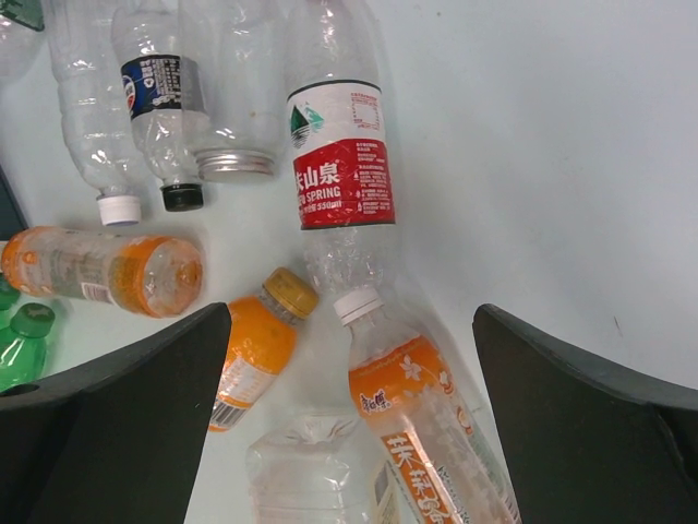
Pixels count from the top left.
Compared with the gold cap at (285,286), which side is the green bottle at (23,341) on in the image, left or right?
Left.
Which side is the gold cap at (285,286) on compared to the orange drink bottle at (449,474) in the image, right or left?
Left.
What lateral direction should the gripper take to approach the stubby orange-filled bottle at (265,319)?
Left.
versus the orange drink bottle at (449,474), is the green bottle at (23,341) farther or closer in camera depth?
Farther.
Starting from the green bottle at (23,341), which way in the image do you go to reach the orange drink bottle at (449,474): up or down?
Down.
